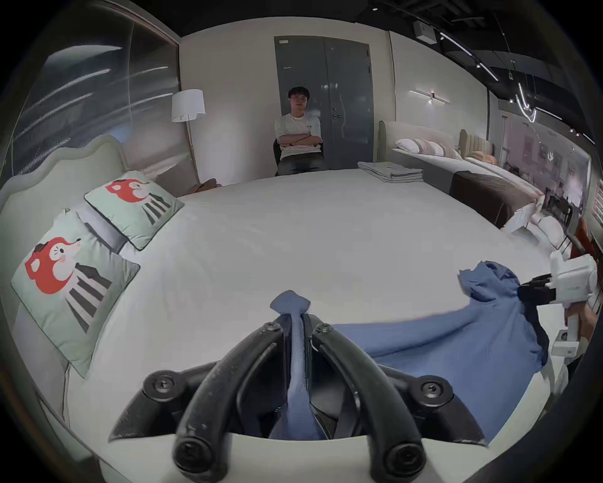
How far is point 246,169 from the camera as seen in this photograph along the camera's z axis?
7.612ft

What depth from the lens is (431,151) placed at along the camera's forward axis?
2047mm

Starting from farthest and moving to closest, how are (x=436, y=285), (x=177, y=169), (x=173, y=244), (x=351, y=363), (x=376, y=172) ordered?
1. (x=177, y=169)
2. (x=376, y=172)
3. (x=173, y=244)
4. (x=436, y=285)
5. (x=351, y=363)

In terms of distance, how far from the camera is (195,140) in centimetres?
191.8

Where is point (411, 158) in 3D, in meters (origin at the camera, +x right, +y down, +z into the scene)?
(1.444, -1.088, 1.911)

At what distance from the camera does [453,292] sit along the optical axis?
11.20 inches

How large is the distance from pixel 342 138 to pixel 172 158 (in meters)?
2.340

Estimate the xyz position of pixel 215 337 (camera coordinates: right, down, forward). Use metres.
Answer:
(-0.155, 0.172, 0.265)

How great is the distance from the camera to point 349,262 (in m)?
0.401

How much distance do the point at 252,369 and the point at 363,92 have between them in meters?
3.150

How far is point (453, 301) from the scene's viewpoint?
268 mm

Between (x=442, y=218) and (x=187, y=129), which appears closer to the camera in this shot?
(x=442, y=218)

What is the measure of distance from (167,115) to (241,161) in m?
1.210

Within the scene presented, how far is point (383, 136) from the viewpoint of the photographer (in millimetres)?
2306

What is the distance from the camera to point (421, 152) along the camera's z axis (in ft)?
6.651

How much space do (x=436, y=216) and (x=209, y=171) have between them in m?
2.621

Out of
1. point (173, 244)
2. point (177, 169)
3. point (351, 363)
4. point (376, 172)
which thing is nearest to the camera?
point (351, 363)

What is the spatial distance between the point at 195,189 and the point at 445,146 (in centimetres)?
375.2

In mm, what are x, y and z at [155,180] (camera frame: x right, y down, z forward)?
(-1398, -578, 1258)

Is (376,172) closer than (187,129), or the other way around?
(376,172)

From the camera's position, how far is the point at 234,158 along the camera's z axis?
2198 millimetres

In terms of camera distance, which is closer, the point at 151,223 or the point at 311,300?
the point at 311,300

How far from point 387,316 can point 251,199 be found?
2.308 feet
